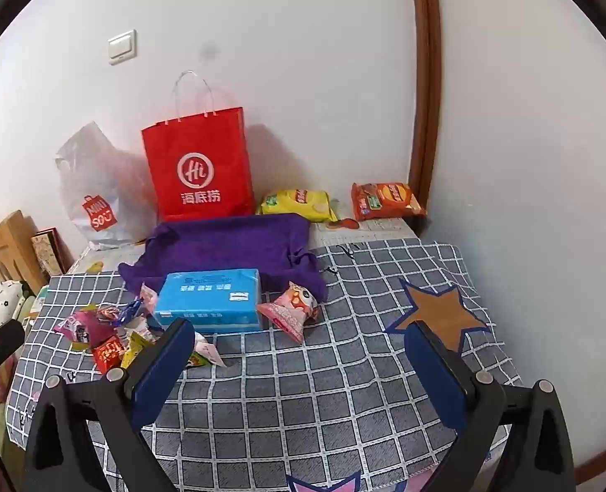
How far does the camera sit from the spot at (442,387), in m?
~0.071 m.
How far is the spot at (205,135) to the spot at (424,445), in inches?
~24.7 in.
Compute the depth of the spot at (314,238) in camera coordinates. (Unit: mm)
~561 mm.
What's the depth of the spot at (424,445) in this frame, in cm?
~20.4 cm.
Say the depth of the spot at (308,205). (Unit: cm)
~61.1 cm.
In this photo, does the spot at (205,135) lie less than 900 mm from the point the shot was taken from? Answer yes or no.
Yes.
